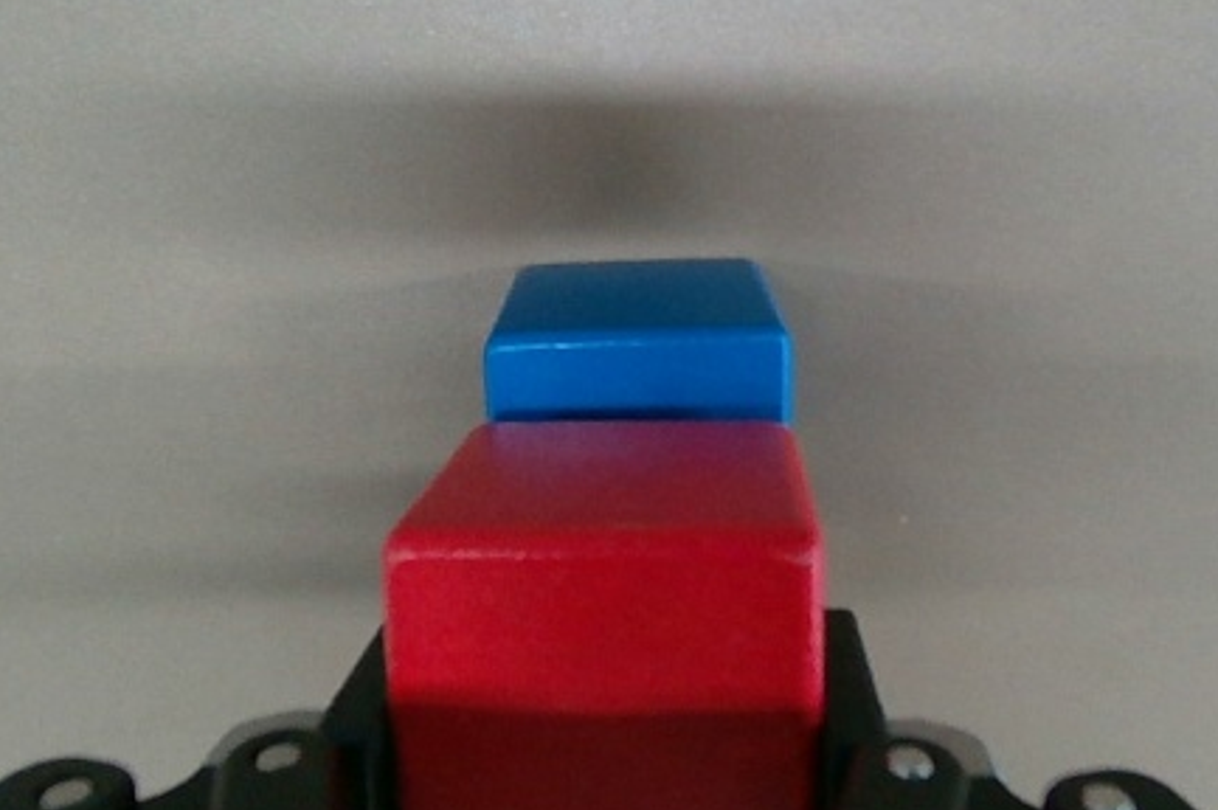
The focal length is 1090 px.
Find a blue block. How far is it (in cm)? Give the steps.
Position in the image: (628, 336)
Edge pixels: (490, 340), (789, 340)
Apparent span = 789 − 490 = 299 px
Real span ≈ 4.8 cm
Distance = focal length × real span / apparent span = 1090 × 4.8 / 299 = 17.5 cm
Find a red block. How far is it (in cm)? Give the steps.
Position in the image: (603, 586)
Edge pixels: (389, 676), (822, 676)
Apparent span = 822 − 389 = 433 px
Real span ≈ 5.1 cm
Distance = focal length × real span / apparent span = 1090 × 5.1 / 433 = 12.8 cm
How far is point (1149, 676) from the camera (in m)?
0.248
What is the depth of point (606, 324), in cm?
17.9
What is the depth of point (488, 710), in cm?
12.8
